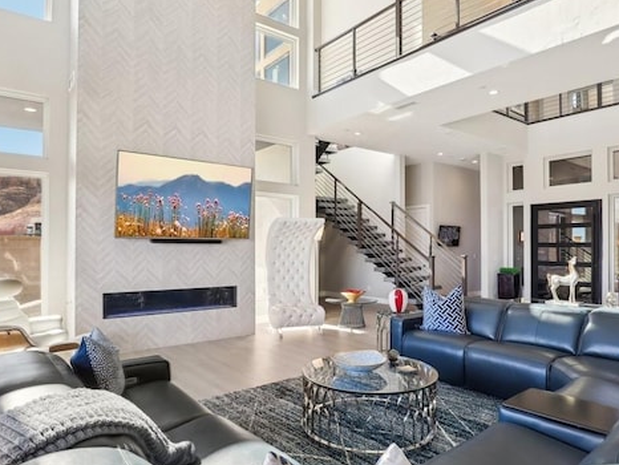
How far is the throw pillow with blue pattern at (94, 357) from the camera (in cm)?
225.4
